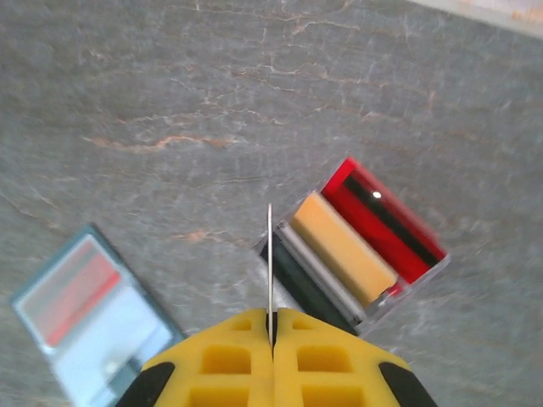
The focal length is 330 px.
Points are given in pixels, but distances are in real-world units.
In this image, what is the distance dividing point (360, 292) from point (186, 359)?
0.190 metres

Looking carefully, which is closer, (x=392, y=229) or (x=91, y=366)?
(x=392, y=229)

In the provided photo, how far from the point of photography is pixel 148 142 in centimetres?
36.0

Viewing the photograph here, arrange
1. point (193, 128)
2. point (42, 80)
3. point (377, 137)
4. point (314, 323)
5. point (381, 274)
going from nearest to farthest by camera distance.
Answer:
point (314, 323), point (381, 274), point (377, 137), point (193, 128), point (42, 80)

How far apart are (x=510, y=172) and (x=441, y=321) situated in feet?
0.481

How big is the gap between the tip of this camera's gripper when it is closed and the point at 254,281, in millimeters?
206

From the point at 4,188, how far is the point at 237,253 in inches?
11.17

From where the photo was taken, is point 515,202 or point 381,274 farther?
point 515,202

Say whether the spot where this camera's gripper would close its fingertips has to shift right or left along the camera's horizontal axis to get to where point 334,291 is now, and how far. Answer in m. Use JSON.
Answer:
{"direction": "right", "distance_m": 0.041}

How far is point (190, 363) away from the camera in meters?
0.064

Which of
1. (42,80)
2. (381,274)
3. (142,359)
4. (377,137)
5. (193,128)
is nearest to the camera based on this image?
(381,274)

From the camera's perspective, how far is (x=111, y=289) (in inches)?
11.96

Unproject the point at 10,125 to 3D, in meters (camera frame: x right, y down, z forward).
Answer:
(-0.320, -0.091, 0.397)

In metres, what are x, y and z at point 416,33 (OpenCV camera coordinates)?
(0.152, -0.180, 0.353)

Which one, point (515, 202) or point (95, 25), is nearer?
point (515, 202)

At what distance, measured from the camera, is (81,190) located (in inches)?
13.89

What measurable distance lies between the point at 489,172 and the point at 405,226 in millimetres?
131

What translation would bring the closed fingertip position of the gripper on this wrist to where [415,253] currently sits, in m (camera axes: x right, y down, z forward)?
(0.095, 0.001, 0.132)

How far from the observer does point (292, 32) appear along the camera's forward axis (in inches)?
14.89

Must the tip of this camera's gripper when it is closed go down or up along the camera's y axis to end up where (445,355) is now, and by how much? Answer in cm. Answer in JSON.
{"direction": "down", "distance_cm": 8.5}

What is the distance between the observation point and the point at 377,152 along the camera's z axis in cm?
31.7

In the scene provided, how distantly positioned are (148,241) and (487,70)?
0.375 meters

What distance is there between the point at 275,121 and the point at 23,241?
292 mm

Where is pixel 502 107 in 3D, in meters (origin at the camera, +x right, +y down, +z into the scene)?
(0.217, -0.089, 0.313)

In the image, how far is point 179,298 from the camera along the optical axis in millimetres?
301

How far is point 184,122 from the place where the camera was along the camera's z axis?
14.21 inches

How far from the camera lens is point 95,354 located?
0.285m
